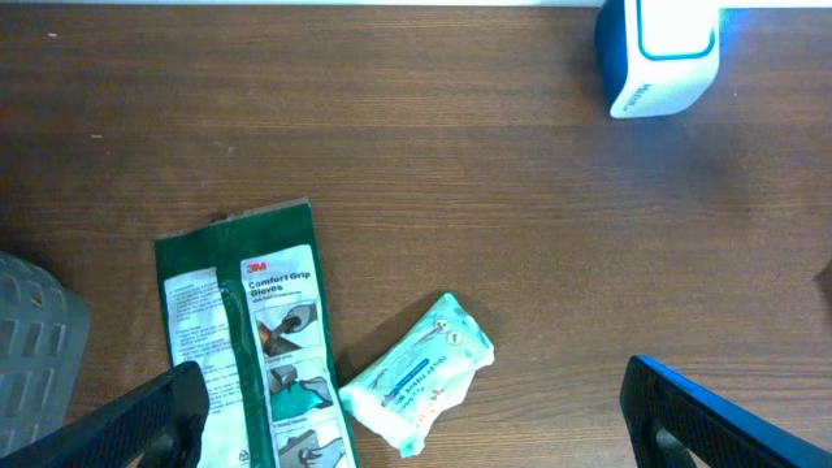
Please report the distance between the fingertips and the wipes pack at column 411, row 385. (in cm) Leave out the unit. 23.7
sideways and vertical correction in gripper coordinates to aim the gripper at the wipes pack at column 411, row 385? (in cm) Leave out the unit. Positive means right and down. [-0.4, 17.0]
